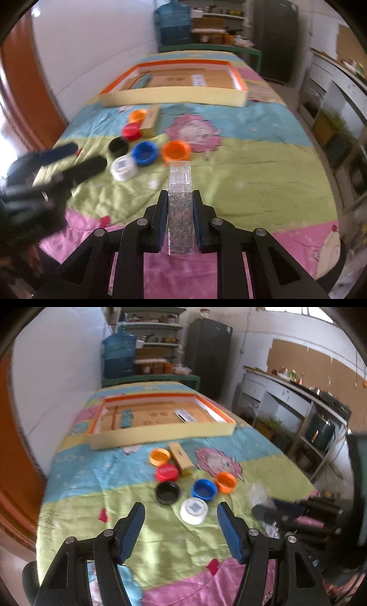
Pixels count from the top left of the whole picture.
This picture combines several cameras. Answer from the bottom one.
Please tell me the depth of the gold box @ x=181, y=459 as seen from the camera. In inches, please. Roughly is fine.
8 inches
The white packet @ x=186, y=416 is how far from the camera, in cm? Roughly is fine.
32 centimetres
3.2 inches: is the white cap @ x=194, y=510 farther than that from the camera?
yes
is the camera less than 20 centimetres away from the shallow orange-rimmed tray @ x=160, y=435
no
